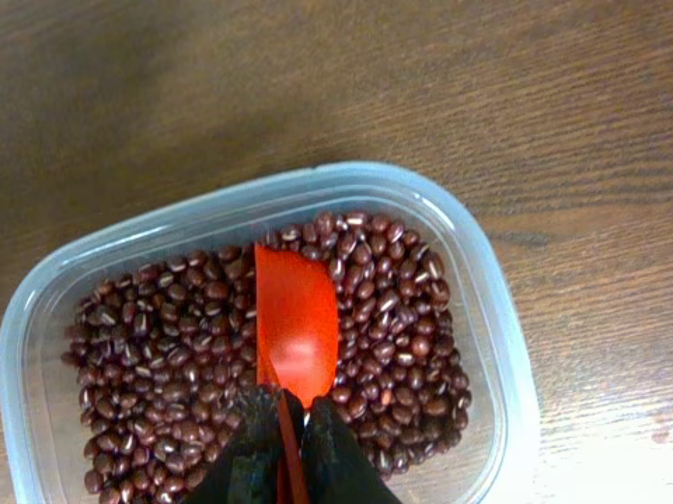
depth at the spot at (x=363, y=122)	0.210 m.
the spot at (x=363, y=122) distance from the spot at (x=261, y=436)	0.166 m.
depth to the spot at (x=129, y=60)	0.225 m.
